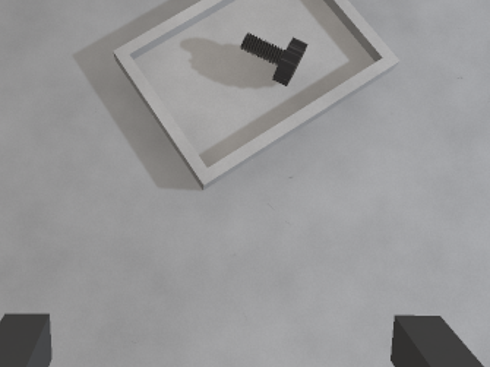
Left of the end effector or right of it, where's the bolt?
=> right
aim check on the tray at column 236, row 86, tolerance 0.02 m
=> no
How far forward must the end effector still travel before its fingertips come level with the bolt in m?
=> 0.162
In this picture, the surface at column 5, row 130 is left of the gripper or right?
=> left
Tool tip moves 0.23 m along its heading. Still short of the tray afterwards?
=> no
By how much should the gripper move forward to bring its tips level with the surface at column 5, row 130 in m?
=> 0.161
